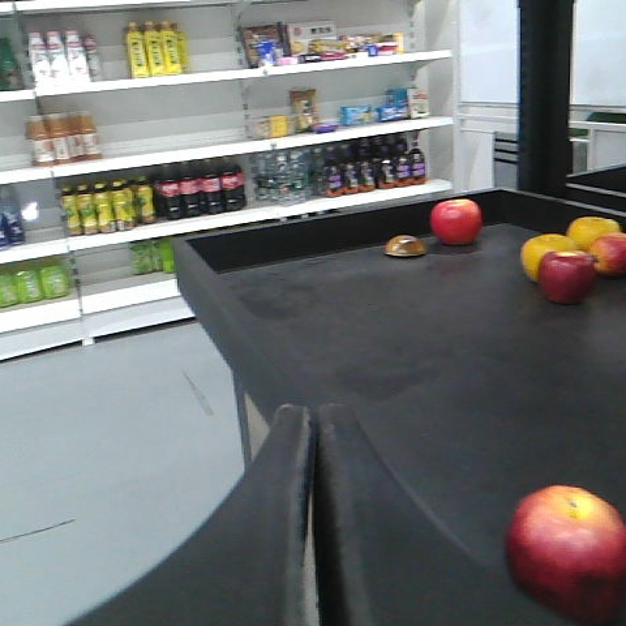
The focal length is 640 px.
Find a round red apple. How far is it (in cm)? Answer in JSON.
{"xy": [455, 221], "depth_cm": 120.1}
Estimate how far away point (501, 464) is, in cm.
58.0
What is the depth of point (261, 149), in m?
2.806
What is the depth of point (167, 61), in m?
2.622
